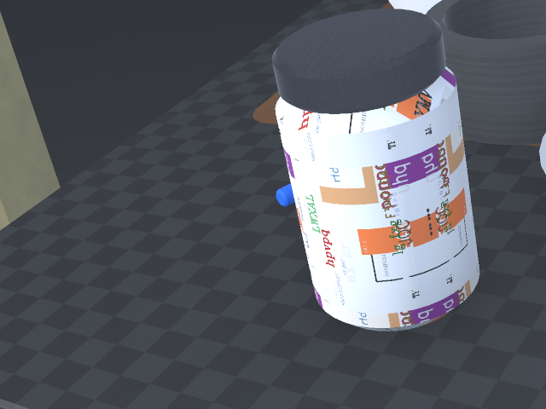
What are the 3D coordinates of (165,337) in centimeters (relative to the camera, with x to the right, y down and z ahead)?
(-4.1, 5.1, 39.0)

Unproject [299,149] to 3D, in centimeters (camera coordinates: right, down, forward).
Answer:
(0.9, -1.8, 33.6)

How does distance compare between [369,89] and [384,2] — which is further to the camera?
[384,2]

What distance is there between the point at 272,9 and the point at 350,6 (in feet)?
6.71

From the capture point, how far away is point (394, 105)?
0.32 meters

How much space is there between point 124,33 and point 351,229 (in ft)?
8.25

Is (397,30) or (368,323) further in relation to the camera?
(368,323)

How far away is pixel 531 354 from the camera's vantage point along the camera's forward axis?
339 millimetres

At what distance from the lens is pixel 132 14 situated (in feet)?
9.57

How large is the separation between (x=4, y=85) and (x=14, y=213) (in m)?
0.21

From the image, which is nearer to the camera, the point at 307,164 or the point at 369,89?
the point at 369,89

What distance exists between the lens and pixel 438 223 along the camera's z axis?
1.122ft

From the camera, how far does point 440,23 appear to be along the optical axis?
1.598 feet

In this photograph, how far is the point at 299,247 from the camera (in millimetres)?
428

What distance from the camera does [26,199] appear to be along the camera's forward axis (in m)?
1.68

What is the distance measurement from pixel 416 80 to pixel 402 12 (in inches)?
1.59

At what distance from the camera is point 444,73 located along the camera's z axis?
0.34 m

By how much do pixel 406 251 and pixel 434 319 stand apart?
0.03 m

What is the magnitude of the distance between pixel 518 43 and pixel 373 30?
0.13 metres

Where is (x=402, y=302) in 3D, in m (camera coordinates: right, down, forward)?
(0.044, 0.034, 0.351)

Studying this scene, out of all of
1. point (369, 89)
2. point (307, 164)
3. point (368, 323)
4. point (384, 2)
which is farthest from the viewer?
point (384, 2)

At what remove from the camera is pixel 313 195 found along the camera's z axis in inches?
13.49

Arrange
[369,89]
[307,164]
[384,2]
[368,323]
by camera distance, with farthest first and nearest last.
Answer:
[384,2] > [368,323] > [307,164] > [369,89]
